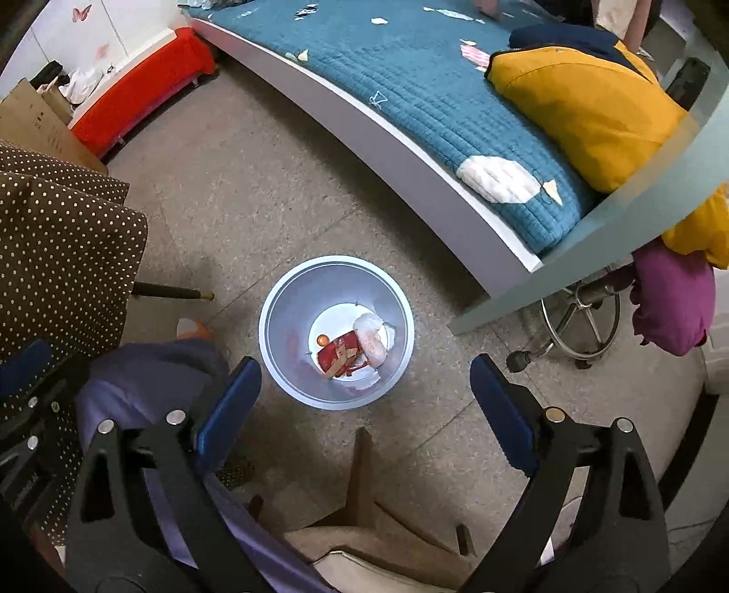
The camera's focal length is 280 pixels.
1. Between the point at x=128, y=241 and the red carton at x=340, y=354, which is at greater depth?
the red carton at x=340, y=354
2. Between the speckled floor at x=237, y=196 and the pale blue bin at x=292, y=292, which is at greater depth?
the speckled floor
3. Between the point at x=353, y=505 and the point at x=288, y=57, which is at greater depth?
the point at x=288, y=57
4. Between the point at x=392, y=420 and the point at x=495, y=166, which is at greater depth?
the point at x=392, y=420
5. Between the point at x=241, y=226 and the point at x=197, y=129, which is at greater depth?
the point at x=197, y=129
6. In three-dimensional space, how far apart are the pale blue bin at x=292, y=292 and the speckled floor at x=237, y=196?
50.6 cm
